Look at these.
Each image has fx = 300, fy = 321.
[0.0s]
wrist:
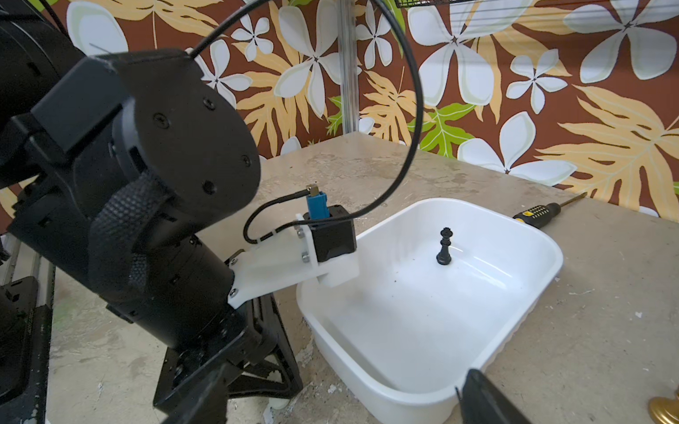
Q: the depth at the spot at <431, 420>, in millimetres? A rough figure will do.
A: Depth: 202 mm.
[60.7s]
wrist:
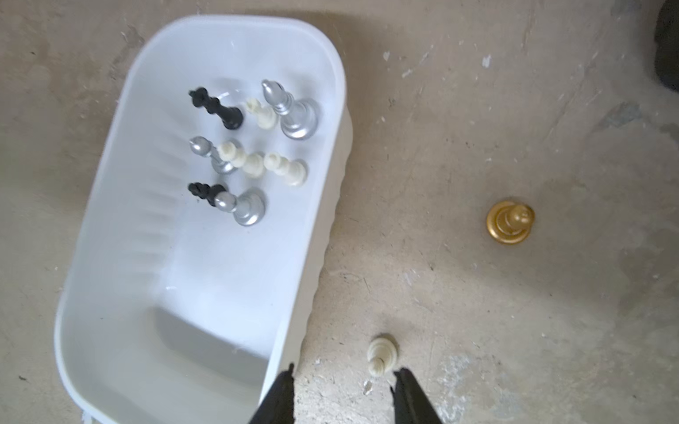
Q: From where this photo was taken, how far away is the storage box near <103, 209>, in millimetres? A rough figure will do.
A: 210 mm.
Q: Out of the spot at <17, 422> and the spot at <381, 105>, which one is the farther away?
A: I think the spot at <17, 422>.
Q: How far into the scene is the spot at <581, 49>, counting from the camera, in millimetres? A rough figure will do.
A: Somewhere near 193 mm.
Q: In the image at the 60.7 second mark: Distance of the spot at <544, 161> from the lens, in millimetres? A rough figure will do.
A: Depth: 189 mm.
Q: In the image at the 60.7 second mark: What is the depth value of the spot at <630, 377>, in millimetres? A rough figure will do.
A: The camera is 161 mm from the spot at <630, 377>.
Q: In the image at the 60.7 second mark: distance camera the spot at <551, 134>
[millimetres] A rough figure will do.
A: About 190 mm from the camera.
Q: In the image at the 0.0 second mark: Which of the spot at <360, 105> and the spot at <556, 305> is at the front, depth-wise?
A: The spot at <556, 305>, by the look of it.
